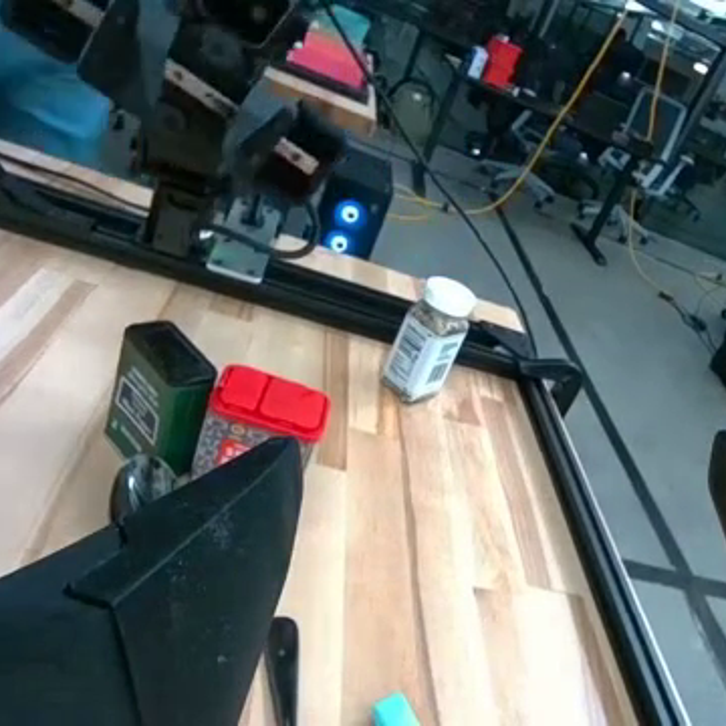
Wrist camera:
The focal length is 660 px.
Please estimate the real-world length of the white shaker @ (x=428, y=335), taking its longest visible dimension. 114 mm.
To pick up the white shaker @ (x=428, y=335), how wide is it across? 54 mm.
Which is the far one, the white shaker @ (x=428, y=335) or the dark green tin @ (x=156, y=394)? The white shaker.
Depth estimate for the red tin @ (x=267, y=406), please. 372 mm.
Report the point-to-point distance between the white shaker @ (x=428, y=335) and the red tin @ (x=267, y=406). 205 mm.
